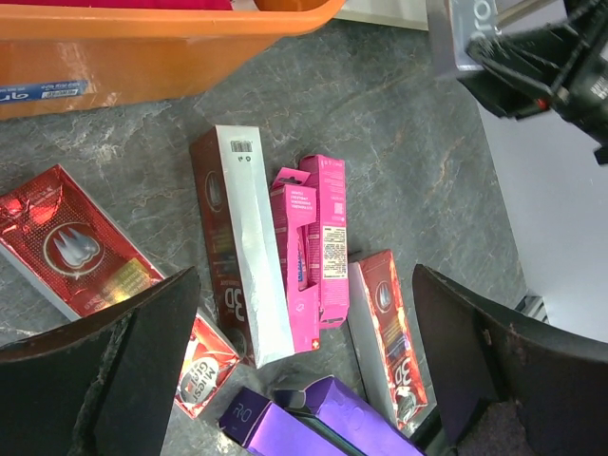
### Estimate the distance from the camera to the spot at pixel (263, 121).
0.387 metres

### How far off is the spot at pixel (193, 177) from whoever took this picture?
0.333 metres

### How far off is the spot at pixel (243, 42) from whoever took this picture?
0.221 metres

